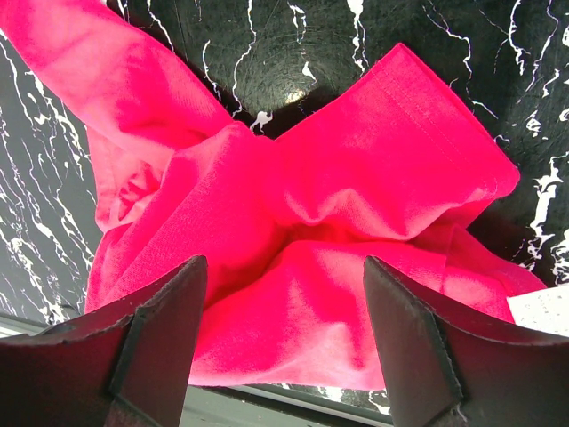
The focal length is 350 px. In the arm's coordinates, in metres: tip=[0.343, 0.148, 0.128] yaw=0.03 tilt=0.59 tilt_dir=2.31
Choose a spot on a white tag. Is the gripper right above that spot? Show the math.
White tag: at (540, 310)
Where the gripper would land: (330, 205)
Gap right in the image ≈ 0.114 m
Gap up in the image ≈ -0.035 m
Image right, in the arm's axes = (cos(yaw), sin(yaw)) = (cos(0.03), sin(0.03)) = (1.000, 0.030)
Image up, in the arm's axes = (-sin(yaw), cos(yaw)) = (-0.030, 1.000)
Move = gap right · image right + gap up · image up = 0.114 · (1.000, 0.030) + (-0.035) · (-0.030, 1.000) = (0.115, -0.032) m
Goal = tip + move = (0.343, 0.148) + (0.115, -0.032) = (0.458, 0.116) m
Length of the move = √(0.115² + (-0.032)²) = 0.119 m
Lined up (within 0.02 m)? 0.119 ≥ 0.02, so no
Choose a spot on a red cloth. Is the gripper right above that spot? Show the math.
Red cloth: at (384, 175)
Where the gripper would land: (330, 205)
Gap right in the image ≈ 0.026 m
Gap up in the image ≈ 0.015 m
Image right, in the arm's axes = (cos(yaw), sin(yaw)) = (cos(0.03), sin(0.03)) = (1.000, 0.030)
Image up, in the arm's axes = (-sin(yaw), cos(yaw)) = (-0.030, 1.000)
Move = gap right · image right + gap up · image up = 0.026 · (1.000, 0.030) + 0.015 · (-0.030, 1.000) = (0.026, 0.016) m
Goal = tip + move = (0.343, 0.148) + (0.026, 0.016) = (0.369, 0.164) m
Length of the move = √(0.026² + 0.016²) = 0.031 m
Lined up (within 0.02 m)? 0.031 ≥ 0.02, so no
